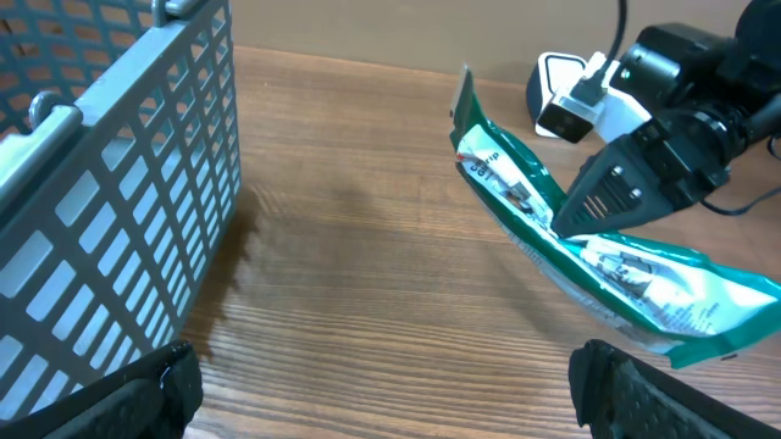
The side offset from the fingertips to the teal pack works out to 8 inches to the right.
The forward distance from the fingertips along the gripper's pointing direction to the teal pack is 5 inches.
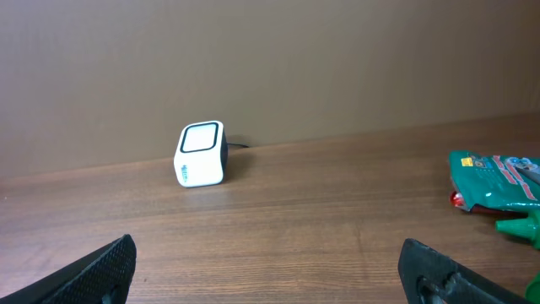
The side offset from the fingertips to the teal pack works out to 11 inches to the right.
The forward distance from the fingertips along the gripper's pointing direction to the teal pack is 9 inches.
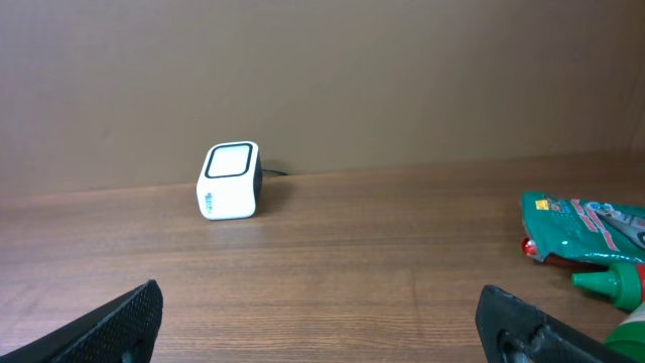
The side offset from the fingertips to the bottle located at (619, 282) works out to 11 inches to the right.
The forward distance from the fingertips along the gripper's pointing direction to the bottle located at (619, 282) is 6 inches.
